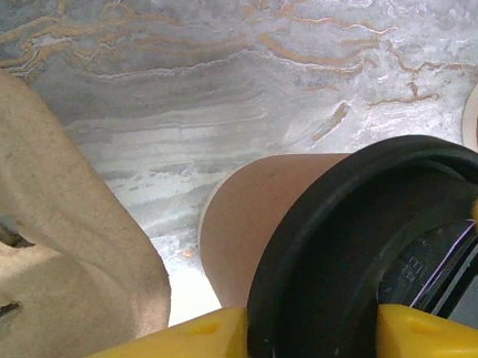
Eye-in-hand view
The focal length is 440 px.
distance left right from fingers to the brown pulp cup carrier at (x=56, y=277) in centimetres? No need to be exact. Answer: left 8
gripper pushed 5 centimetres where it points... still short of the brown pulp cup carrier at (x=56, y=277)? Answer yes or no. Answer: No
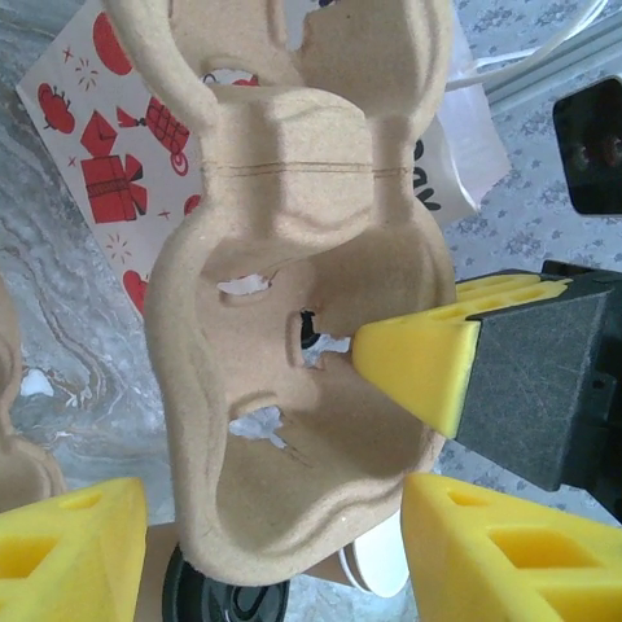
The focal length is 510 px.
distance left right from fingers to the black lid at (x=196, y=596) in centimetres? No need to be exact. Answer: left 4
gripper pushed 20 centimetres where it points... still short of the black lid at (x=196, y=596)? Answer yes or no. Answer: No
